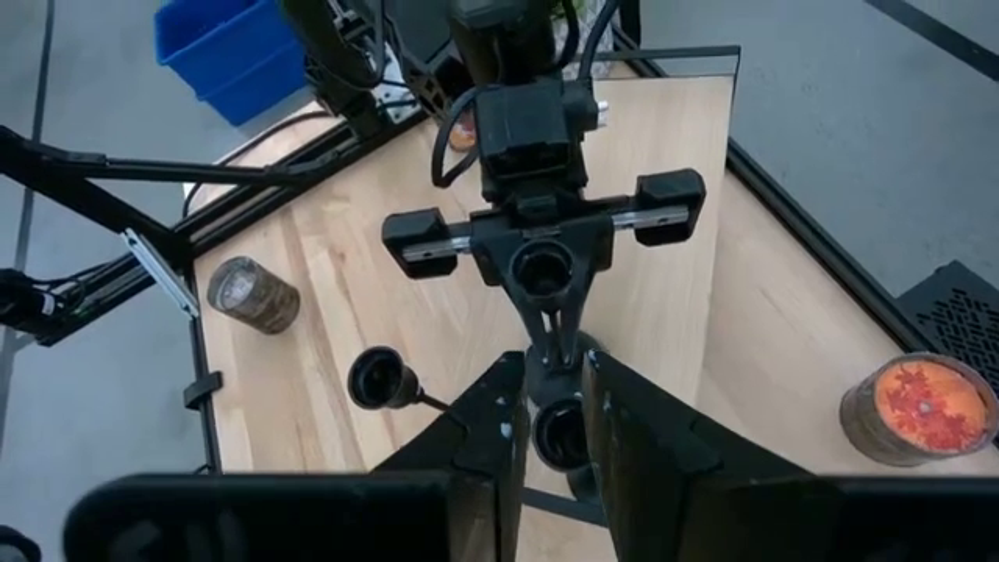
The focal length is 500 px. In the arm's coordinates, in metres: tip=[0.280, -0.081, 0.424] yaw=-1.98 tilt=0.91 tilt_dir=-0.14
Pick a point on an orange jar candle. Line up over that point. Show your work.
Orange jar candle: pixel (921, 411)
Going straight down, the gripper lands at: (661, 515)
Offset right in the picture: about 0.208 m
Offset up in the picture: about 0.064 m
Picture right, in the arm's axes = (cos(yaw), sin(yaw)) = (cos(-1.98), sin(-1.98)) = (-0.398, -0.917)
Picture up, in the arm's axes = (-sin(yaw), cos(yaw)) = (0.917, -0.398)
Move = offset right * picture right + offset up * picture up = 0.208 * (-0.398, -0.917) + 0.064 * (0.917, -0.398) = (-0.024, -0.216) m
Goal = tip + move = (0.280, -0.081) + (-0.024, -0.216) = (0.256, -0.297) m
Distance to move = sqrt((-0.024)^2 + (-0.216)^2) = 0.217 m
Already lined up (within 0.02 m)? 0.217 >= 0.02, so no
